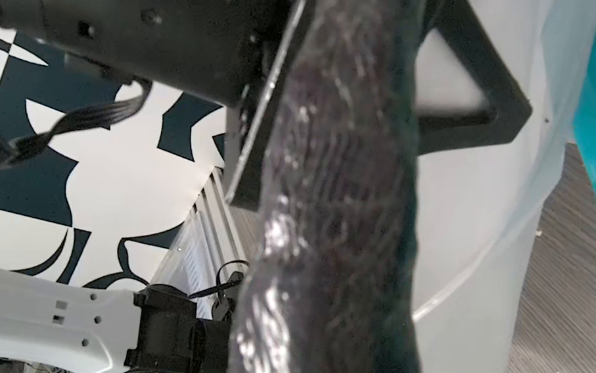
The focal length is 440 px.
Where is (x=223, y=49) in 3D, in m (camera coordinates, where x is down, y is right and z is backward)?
(-0.030, -0.017, -0.111)

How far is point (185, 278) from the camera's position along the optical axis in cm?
68.3

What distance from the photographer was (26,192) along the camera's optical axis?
653 millimetres

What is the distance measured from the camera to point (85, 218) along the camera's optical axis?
0.697 meters

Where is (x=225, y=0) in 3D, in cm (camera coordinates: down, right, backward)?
(-4.0, -1.6, -10.7)

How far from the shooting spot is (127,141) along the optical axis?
0.651m

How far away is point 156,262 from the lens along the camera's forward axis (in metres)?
0.770

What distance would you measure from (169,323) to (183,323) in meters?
0.014

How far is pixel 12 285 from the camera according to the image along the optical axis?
1.135ft

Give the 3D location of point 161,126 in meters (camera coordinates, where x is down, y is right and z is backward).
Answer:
(-0.076, -0.187, -0.652)

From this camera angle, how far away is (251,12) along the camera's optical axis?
0.109m

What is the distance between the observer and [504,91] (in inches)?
5.46

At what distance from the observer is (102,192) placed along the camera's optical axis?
0.682 metres
